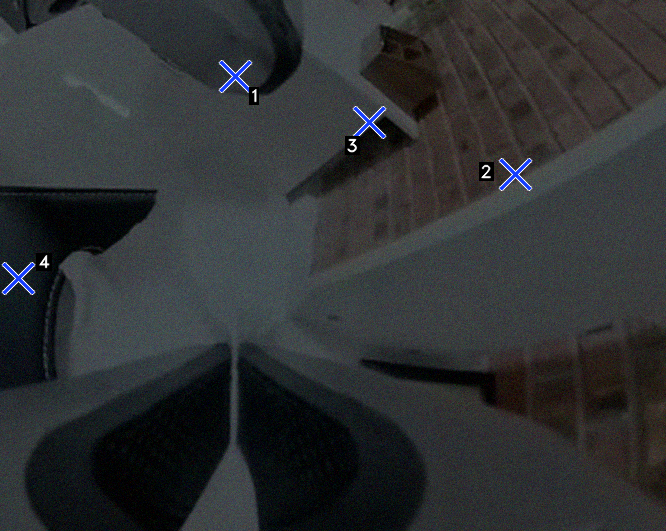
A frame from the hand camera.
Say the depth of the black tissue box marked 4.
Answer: 11.5 cm
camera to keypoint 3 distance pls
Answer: 75.6 cm
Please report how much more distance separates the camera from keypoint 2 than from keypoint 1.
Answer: 44.1 cm
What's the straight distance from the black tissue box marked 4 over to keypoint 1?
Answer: 14.6 cm
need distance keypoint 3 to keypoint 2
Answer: 37.3 cm
